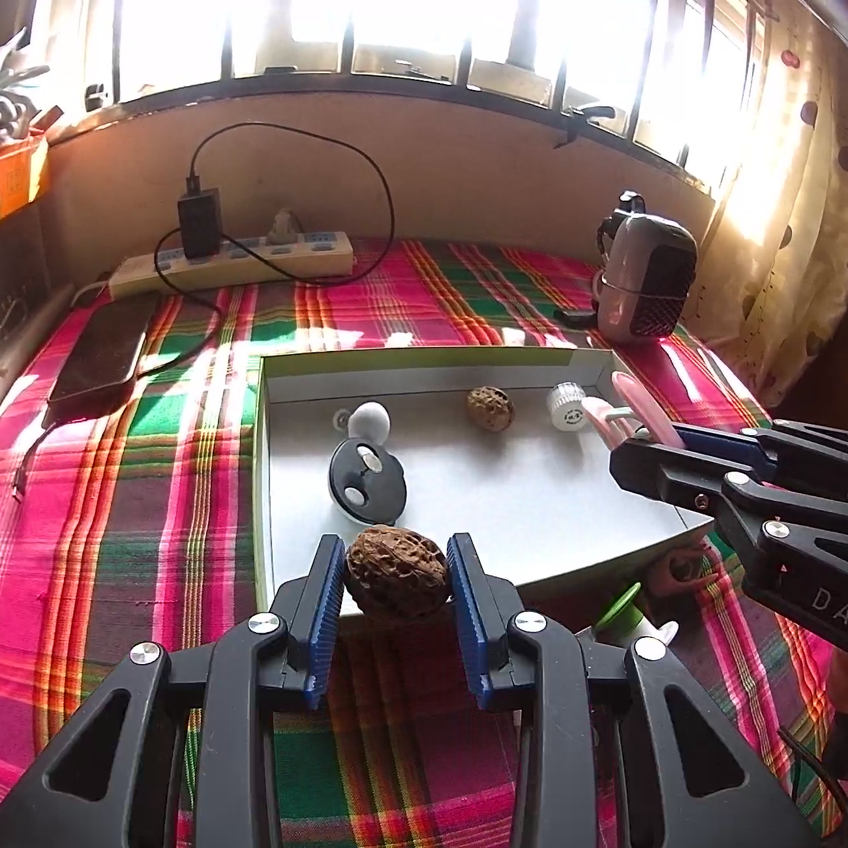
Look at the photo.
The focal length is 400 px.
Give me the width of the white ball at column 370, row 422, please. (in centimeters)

2.1 cm.

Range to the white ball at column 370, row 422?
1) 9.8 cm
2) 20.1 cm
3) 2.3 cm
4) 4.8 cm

2) 20.1 cm

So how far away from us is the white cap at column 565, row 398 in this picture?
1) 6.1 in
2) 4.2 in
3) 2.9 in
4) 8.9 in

4) 8.9 in

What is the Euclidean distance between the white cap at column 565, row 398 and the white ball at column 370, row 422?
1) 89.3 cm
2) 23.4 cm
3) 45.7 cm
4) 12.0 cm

4) 12.0 cm

